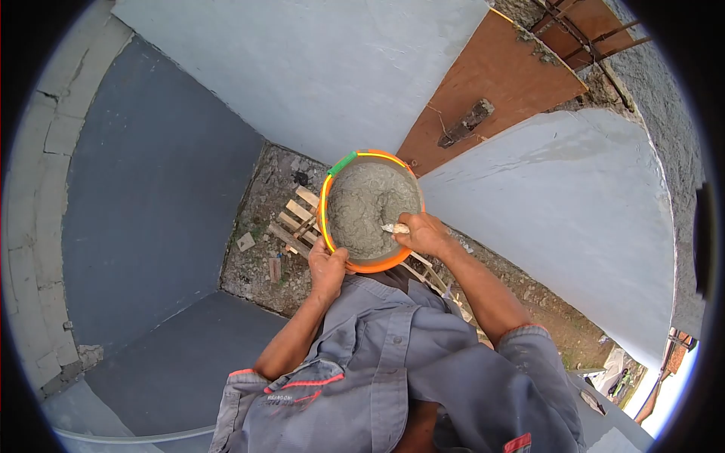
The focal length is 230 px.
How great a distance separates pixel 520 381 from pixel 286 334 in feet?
1.220

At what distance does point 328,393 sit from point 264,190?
2.585 meters

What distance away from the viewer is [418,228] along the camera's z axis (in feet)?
1.563

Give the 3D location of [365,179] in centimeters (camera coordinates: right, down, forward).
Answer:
(2.3, -15.4, 57.4)

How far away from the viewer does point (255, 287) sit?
100.37 inches

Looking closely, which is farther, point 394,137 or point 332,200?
point 394,137

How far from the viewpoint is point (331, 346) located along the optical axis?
0.272m

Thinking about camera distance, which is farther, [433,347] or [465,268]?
[465,268]

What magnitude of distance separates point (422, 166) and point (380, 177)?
0.620 m

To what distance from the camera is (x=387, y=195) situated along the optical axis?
60.6 centimetres

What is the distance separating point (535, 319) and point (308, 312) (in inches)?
153.74

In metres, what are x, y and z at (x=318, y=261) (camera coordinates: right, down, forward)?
(-0.072, 0.039, 0.441)

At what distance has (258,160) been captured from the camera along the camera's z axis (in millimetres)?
2338

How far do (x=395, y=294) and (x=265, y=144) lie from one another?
98.65 inches

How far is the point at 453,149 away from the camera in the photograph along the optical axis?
2.360 feet

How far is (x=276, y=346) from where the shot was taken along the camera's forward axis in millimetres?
374

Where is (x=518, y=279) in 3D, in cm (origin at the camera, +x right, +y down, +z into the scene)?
(228.0, 54.3, 268.1)

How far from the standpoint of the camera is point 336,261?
437 mm

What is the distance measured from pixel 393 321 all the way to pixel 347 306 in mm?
157

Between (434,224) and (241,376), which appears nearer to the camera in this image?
(241,376)

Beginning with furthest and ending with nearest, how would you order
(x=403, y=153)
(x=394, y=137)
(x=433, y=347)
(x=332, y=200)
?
1. (x=403, y=153)
2. (x=394, y=137)
3. (x=332, y=200)
4. (x=433, y=347)

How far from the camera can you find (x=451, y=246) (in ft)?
1.446

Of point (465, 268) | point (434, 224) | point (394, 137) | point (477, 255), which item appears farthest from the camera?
point (477, 255)
